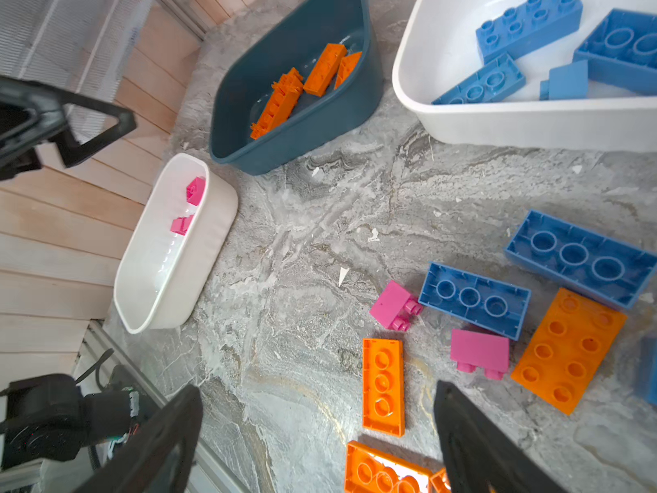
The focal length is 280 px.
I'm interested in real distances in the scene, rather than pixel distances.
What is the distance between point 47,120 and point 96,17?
1.857 feet

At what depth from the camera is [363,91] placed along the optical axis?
27.7 centimetres

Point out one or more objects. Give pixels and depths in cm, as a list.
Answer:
- thick orange brick (569, 349): 17.5 cm

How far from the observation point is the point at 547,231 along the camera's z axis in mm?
185

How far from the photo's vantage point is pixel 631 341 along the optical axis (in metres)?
0.171

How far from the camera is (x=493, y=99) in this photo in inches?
9.18

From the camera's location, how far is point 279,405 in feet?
0.933

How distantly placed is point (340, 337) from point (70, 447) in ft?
1.179

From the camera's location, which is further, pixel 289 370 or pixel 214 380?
pixel 214 380

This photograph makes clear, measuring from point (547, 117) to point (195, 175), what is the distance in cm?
46.0

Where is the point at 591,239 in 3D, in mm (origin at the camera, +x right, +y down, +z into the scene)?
(161, -4, 178)

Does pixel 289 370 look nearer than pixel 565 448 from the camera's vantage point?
No

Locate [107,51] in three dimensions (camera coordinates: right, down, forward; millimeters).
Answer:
(-424, -350, 498)

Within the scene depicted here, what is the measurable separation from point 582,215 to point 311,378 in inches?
9.84

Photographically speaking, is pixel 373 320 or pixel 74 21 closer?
pixel 373 320

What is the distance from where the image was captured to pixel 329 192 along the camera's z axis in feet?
1.054

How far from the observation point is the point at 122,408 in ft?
1.246

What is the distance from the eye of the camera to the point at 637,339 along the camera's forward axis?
0.556 ft
